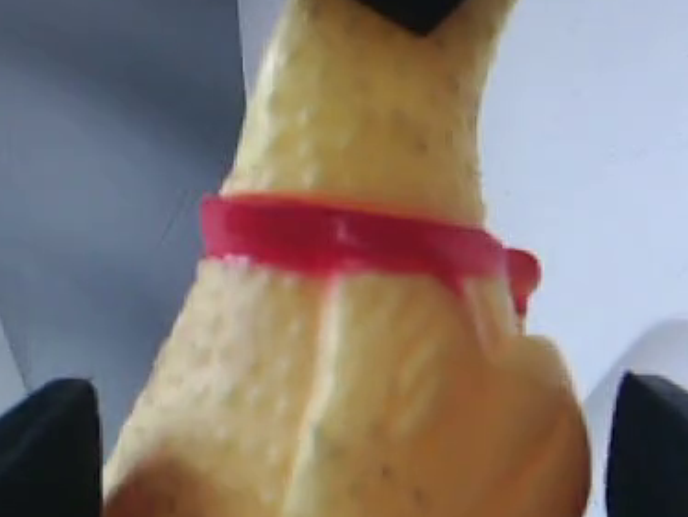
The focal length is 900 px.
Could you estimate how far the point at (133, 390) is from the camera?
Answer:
~78.1 centimetres
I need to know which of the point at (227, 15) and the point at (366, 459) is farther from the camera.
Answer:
the point at (227, 15)
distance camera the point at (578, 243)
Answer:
~39.3 centimetres
